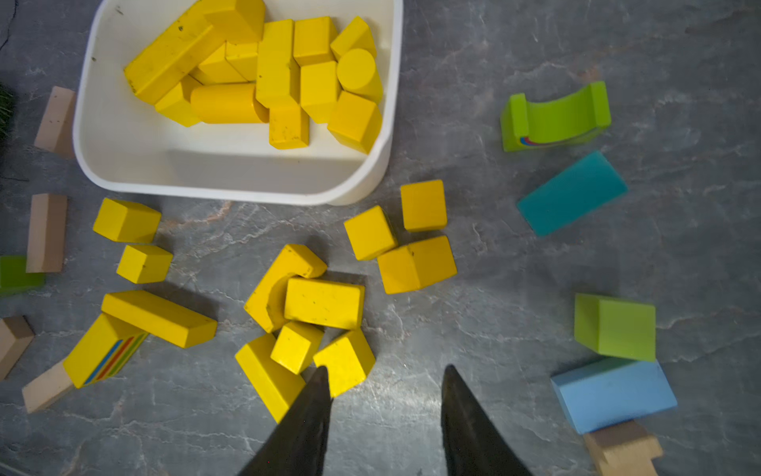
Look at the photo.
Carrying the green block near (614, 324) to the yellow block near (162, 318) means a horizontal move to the left in the frame.
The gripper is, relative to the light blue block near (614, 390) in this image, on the left.
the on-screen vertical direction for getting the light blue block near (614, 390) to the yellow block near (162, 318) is up
